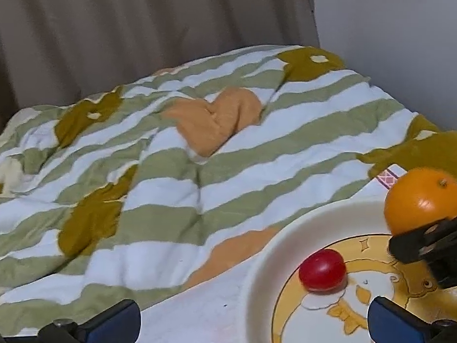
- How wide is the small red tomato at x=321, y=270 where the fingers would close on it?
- 3.5 centimetres or so.
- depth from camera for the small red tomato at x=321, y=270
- Its depth is about 25.7 centimetres.
